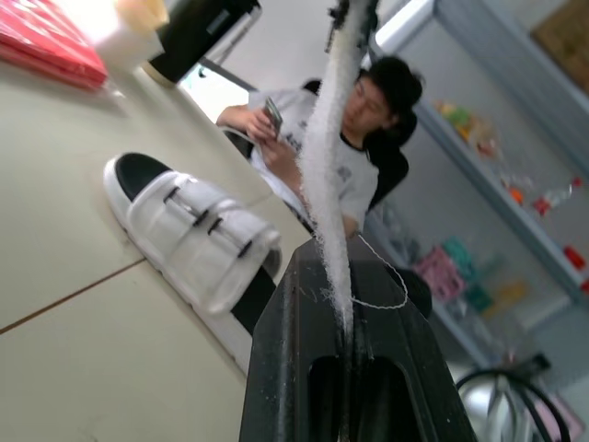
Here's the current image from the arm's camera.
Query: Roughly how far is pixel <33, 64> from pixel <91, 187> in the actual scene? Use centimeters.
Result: ~13.3 centimeters
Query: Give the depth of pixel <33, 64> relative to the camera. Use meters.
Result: 0.310 meters from the camera.
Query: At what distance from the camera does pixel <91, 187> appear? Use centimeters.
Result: The depth is 27.8 centimeters.
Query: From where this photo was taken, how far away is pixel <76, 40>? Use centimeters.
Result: 36.8 centimeters or so.
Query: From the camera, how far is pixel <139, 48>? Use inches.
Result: Pixel <139, 48> sits about 17.4 inches away.
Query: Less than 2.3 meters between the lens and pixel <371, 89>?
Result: Yes
